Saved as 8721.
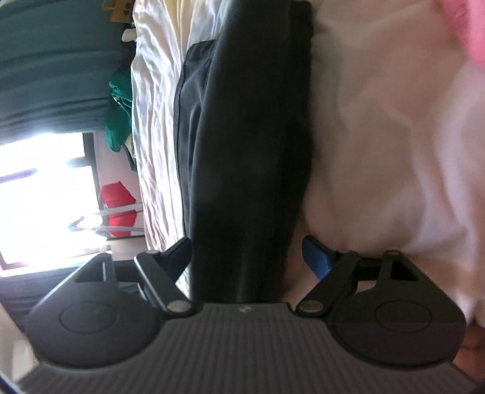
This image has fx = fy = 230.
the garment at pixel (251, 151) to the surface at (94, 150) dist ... 194.0 cm
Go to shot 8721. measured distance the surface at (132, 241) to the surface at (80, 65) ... 135.9 cm
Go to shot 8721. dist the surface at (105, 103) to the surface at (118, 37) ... 54.5 cm
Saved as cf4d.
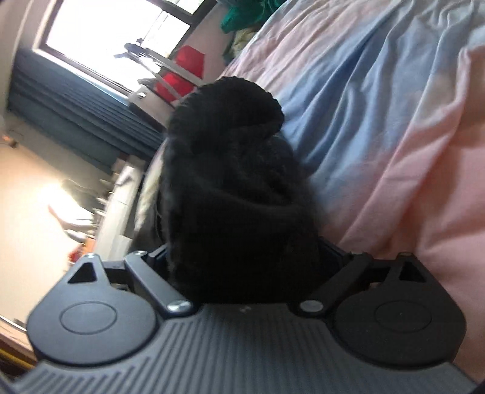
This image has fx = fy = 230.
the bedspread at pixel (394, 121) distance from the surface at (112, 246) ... 148.1 cm
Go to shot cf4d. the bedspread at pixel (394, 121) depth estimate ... 13.0 cm
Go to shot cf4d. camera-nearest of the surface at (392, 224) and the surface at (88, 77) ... the surface at (392, 224)
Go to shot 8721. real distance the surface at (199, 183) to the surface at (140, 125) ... 54.0 cm
